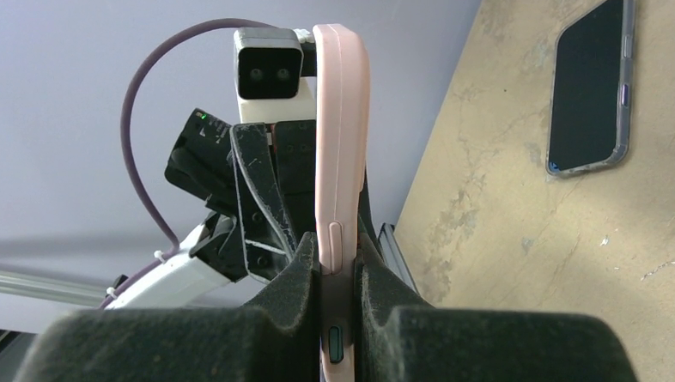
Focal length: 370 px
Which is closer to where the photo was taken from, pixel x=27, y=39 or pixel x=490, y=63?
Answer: pixel x=490, y=63
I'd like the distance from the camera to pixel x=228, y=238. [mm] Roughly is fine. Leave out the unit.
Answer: 351
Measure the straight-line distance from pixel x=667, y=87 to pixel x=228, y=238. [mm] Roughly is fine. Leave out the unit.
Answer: 366
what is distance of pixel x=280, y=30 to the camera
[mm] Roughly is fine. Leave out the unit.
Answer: 244
